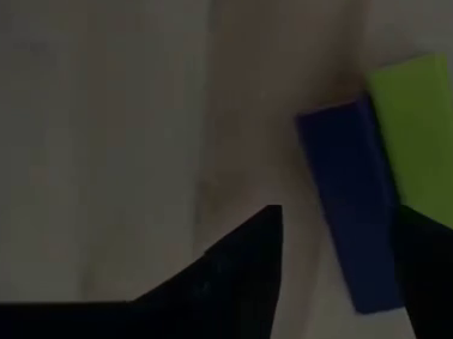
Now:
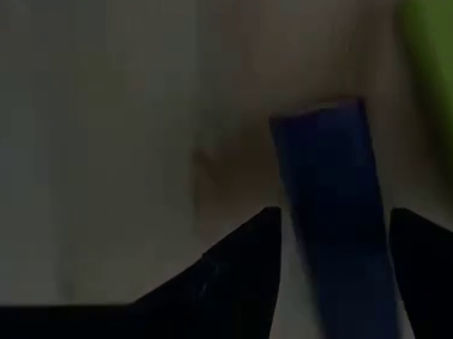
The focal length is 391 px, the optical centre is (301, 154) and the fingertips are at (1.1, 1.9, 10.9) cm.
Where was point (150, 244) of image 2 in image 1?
[157, 246]
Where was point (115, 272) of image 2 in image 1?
[126, 267]
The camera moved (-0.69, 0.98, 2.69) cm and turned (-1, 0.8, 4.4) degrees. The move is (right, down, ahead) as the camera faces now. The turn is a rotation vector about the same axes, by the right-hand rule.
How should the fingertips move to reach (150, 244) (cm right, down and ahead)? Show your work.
In image 1: (157, 246)
Lens distortion: small
With the camera's turn undone = (157, 246) rotated by (1, -0.8, -4.4) degrees = (159, 250)
Disparity in x = 159 - 150 = 9 px, too small to triangulate
Depth ≈ 12.7 cm
Right of the camera = (x - centre x) * depth / focal length = (150 - 301) * 12.7 / 391 = -4.9 cm
Down from the camera = (y - centre y) * depth / focal length = (244 - 154) * 12.7 / 391 = 2.9 cm
Offset = (right, down, depth) - fingertips = (-4.9, 2.9, 12.7) - (1.1, 1.9, 10.9) = (-6.0, 1.0, 1.8) cm
Would closing now pinch that exact spot? no
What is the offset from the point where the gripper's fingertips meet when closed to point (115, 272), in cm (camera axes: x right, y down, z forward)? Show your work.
In image 1: (126, 267)
Lens distortion: small
With the camera's turn undone = (126, 267) rotated by (1, -0.8, -4.4) degrees = (129, 274)
Disparity in x = 129 - 115 = 14 px
Pixels from centre = 129 - 301 = -172 px
Depth = (focal length * move right - pixels from centre * move ahead) / disparity = (391 * (-0.69) - (-172) * 2.69) / 14 = (-269.79 - (-462.68)) / 14 = 192.89 / 14 = 13.8 cm
Right of the camera = (x - centre x) * depth / focal length = (115 - 301) * 13.8 / 391 = -6.6 cm
Down from the camera = (y - centre y) * depth / focal length = (272 - 154) * 13.8 / 391 = 4.2 cm
Offset = (right, down, depth) - fingertips = (-6.6, 4.2, 13.8) - (1.1, 1.9, 10.9) = (-7.7, 2.3, 2.9) cm
Would closing now pinch that exact spot? no
